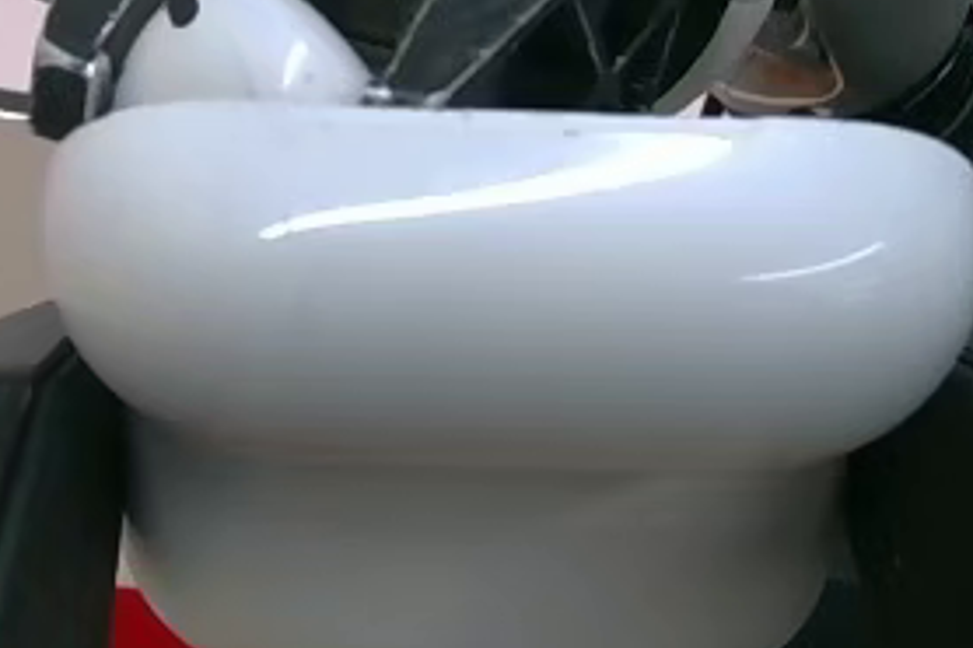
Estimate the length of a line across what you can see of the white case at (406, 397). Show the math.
True span ≈ 4.5 cm
Edge pixels: (110, 387), (908, 414)
Apparent span = √((908 - 110)² + (414 - 387)²) = 798 px
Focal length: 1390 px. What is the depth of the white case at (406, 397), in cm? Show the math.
Distance from the camera = focal length × true span / apparent span = 1390 × 4.5 / 798 = 7.8 cm
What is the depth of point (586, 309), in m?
0.074
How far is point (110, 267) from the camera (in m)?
0.076
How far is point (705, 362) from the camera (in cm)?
7.4
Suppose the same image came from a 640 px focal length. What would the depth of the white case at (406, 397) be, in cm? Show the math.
Distance from the camera = focal length × true span / apparent span = 640 × 4.5 / 798 = 3.6 cm
